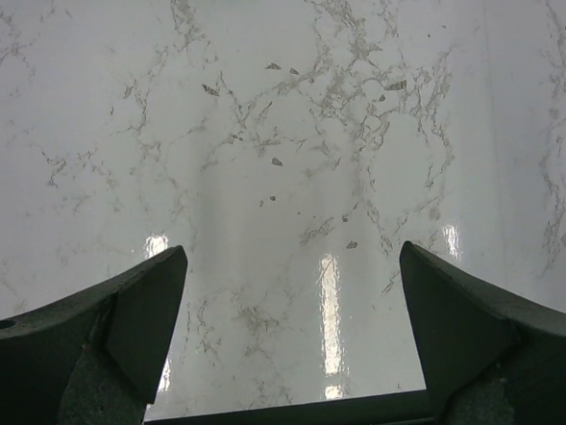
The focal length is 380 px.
how much farther the spot at (x=452, y=116) is than the spot at (x=10, y=239) (cm) = 8.1
the spot at (x=361, y=14) z-depth (cm) = 37.5
the spot at (x=272, y=69) camera depth (cm) = 35.3
the spot at (x=452, y=116)–the spot at (x=401, y=298) distance (cm) = 19.5
3D distance between the spot at (x=266, y=181) and the spot at (x=10, y=239) (cm) = 21.2
d(the spot at (x=361, y=14), the spot at (x=267, y=316)) (cm) = 31.0
distance camera to the spot at (x=266, y=181) (cm) = 34.3
the spot at (x=267, y=316) depth from viewpoint (cm) = 33.4
